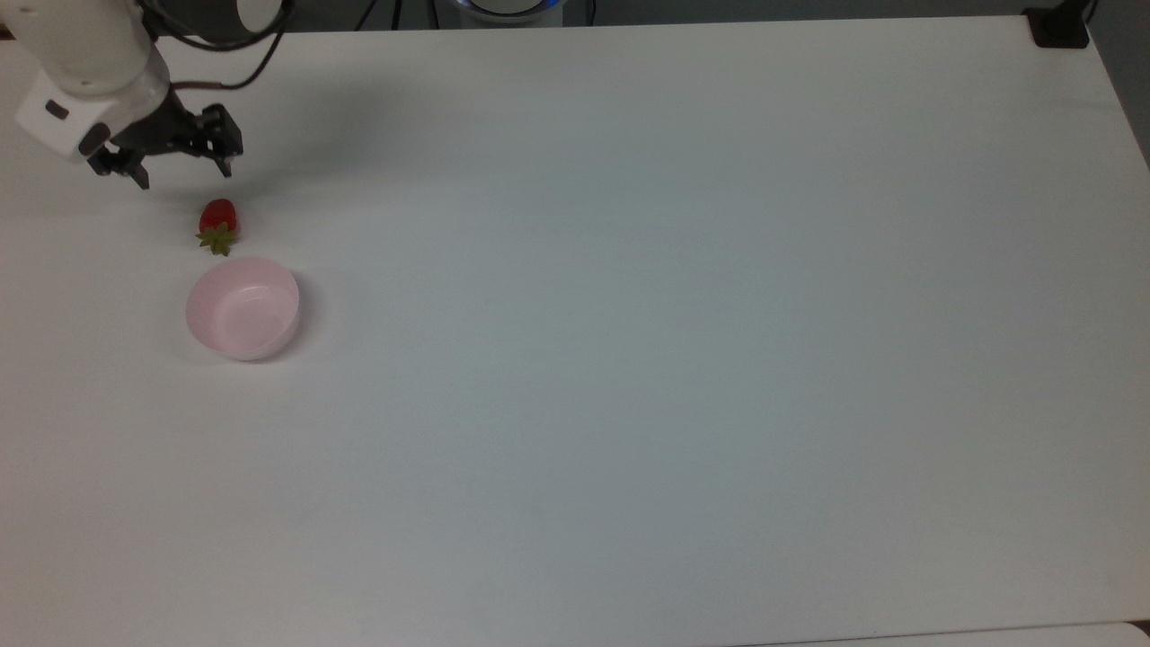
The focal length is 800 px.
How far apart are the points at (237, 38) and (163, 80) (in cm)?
10.4
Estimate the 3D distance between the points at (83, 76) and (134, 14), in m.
0.069
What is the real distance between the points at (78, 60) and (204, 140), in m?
0.205
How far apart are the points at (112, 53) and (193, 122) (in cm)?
15.6
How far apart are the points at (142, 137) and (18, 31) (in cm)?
15.9
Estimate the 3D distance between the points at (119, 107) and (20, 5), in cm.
12.2
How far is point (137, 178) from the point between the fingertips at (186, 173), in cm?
5.1
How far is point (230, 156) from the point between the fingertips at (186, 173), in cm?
5.8
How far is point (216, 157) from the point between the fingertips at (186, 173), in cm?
6.4
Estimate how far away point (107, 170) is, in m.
0.826
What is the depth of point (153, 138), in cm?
75.5
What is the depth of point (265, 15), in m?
0.653
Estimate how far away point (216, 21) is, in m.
0.633
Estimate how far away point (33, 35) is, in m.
0.596
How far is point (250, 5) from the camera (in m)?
0.634
